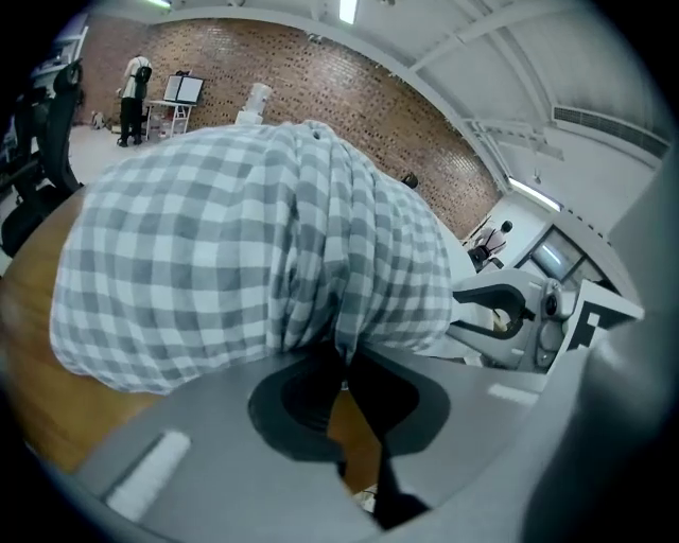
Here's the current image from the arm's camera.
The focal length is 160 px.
- 3D distance between the surface at column 446, row 138 and the surface at column 480, row 227: 9 feet.
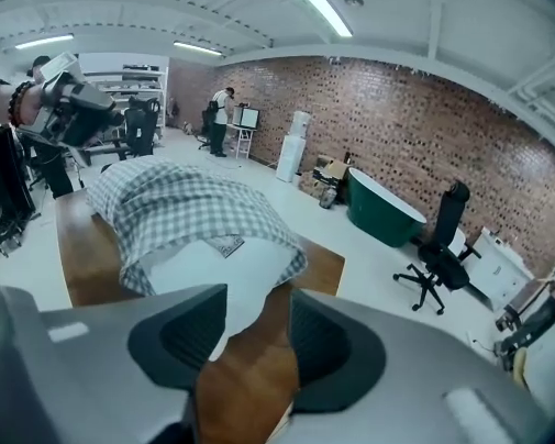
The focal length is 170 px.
- 3D distance between the surface at column 317, row 87 and the surface at column 404, row 161: 7 feet.
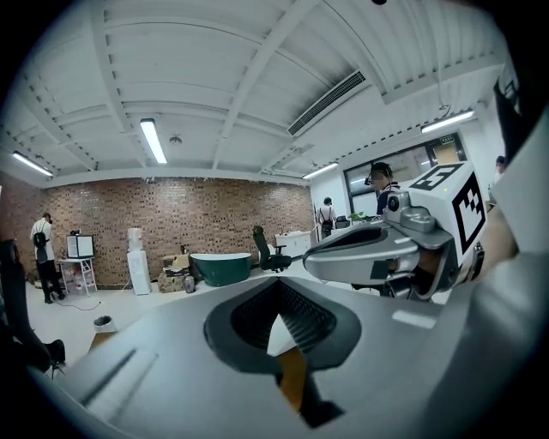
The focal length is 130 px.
- 3D distance between the surface at column 186, row 175 and the surface at column 166, row 203: 3 feet.
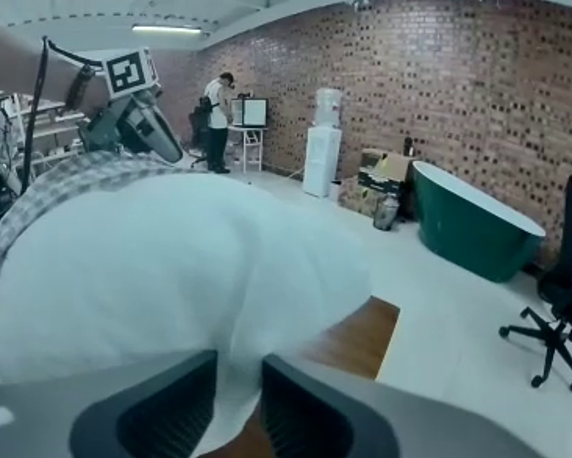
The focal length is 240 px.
- 3D distance between the surface at column 371, row 172 and the surface at column 305, row 122: 5 feet.
